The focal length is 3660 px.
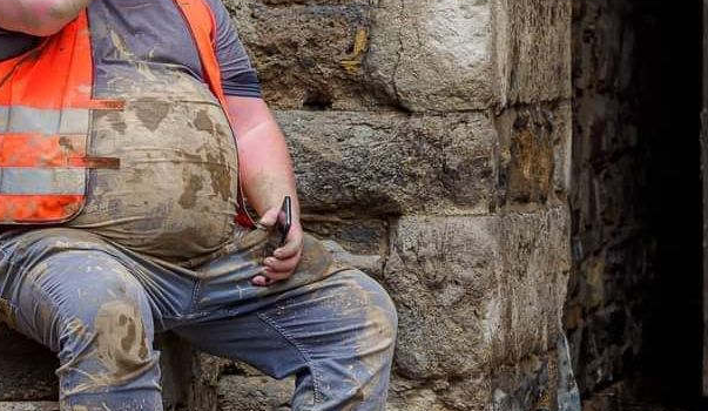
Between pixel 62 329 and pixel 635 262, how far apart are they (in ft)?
19.3

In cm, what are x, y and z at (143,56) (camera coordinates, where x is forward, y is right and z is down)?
(730, -42, -30)

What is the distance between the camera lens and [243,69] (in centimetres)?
775

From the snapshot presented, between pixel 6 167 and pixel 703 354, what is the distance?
176 inches

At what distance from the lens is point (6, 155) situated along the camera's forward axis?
23.3 feet

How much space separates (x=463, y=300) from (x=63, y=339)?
1.84 metres

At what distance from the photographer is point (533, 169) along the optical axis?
29.7 ft

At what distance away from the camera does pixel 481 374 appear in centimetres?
838

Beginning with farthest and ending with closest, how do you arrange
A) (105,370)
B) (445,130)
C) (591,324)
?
(591,324), (445,130), (105,370)

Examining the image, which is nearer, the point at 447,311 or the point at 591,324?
the point at 447,311

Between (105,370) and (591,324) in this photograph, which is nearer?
(105,370)

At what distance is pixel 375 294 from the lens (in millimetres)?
7462

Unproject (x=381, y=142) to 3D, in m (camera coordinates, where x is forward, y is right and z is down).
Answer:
(8.35, 0.06, -0.14)

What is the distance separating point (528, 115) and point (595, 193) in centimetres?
257

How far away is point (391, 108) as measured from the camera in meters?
8.38

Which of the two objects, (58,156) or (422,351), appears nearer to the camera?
(58,156)

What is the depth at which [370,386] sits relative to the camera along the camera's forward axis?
23.8 ft

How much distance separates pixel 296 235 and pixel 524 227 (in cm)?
152

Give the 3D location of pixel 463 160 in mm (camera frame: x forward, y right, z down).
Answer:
(8293, 247, -102)

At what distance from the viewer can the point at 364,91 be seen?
27.6 feet

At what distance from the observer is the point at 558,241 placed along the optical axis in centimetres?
940

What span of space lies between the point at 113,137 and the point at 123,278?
0.40 m

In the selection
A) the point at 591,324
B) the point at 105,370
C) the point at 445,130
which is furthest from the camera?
the point at 591,324
